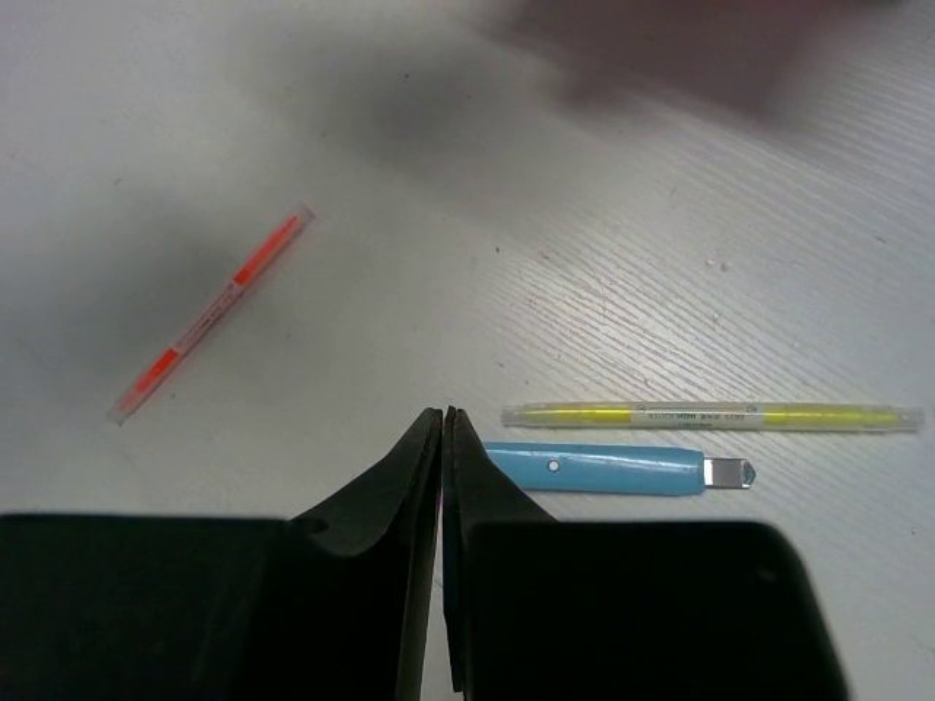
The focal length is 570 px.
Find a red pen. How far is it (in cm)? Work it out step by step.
Position in the image: (214, 313)
Edge pixels: (114, 419), (308, 209)
Size in pixels = √((308 - 114)² + (419 - 209)²) = 286 px
True size ≈ 15.4 cm
Depth = focal length · true size / size in pixels = 570 · 15.4 / 286 = 30.7 cm
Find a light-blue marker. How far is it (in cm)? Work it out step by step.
Position in the image: (614, 469)
Edge pixels: (618, 492), (620, 445)
Size in pixels = √((620 - 618)² + (492 - 445)²) = 47 px
True size ≈ 1.8 cm
Depth = focal length · true size / size in pixels = 570 · 1.8 / 47 = 21.8 cm
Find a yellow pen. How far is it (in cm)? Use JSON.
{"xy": [712, 416], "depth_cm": 21.9}
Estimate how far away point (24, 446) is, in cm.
31.8
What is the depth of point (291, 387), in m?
0.278
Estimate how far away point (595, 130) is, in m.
0.262
